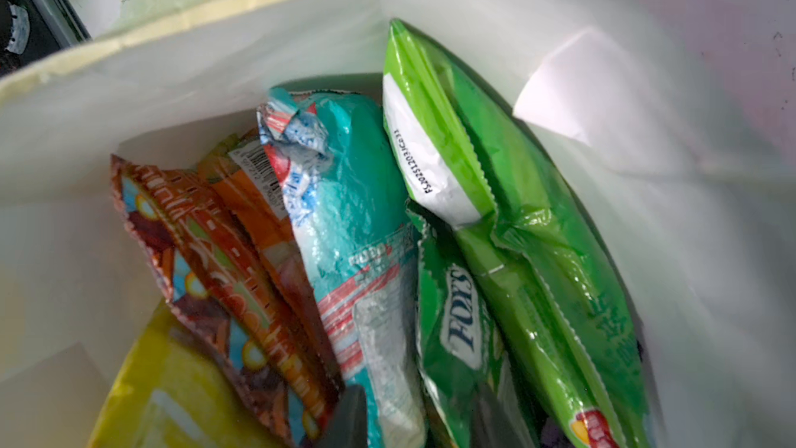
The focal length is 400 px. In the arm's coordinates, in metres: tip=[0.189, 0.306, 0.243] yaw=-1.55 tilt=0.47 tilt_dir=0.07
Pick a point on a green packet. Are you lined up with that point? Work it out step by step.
Green packet: pixel (479, 173)
Spot straight below the gripper: (412, 345)
Offset right in the picture ≈ 0.022 m
Offset up in the picture ≈ 0.052 m
Picture right, in the arm's axes = (cos(yaw), sin(yaw)) = (cos(-1.55), sin(-1.55)) = (0.021, -1.000)
Picture up, in the arm's axes = (-sin(yaw), cos(yaw)) = (1.000, 0.021)
Move = offset right × picture right + offset up × picture up = 0.022 × (0.021, -1.000) + 0.052 × (1.000, 0.021) = (0.052, -0.021) m
Goal = tip + move = (0.189, 0.306) + (0.052, -0.021) = (0.241, 0.285) m
Distance to move = √(0.052² + (-0.021)²) = 0.056 m
Lined up (within 0.02 m)? 0.056 ≥ 0.02, so no
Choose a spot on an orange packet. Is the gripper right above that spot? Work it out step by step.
Orange packet: pixel (243, 191)
Spot straight below the gripper: (412, 345)
Offset right in the picture ≈ -0.069 m
Offset up in the picture ≈ 0.043 m
Picture right, in the arm's axes = (cos(yaw), sin(yaw)) = (cos(-1.55), sin(-1.55)) = (0.021, -1.000)
Picture up, in the arm's axes = (-sin(yaw), cos(yaw)) = (1.000, 0.021)
Move = offset right × picture right + offset up × picture up = -0.069 × (0.021, -1.000) + 0.043 × (1.000, 0.021) = (0.042, 0.070) m
Goal = tip + move = (0.189, 0.306) + (0.042, 0.070) = (0.231, 0.376) m
Distance to move = √(0.042² + 0.070²) = 0.082 m
Lined up (within 0.02 m)? 0.082 ≥ 0.02, so no
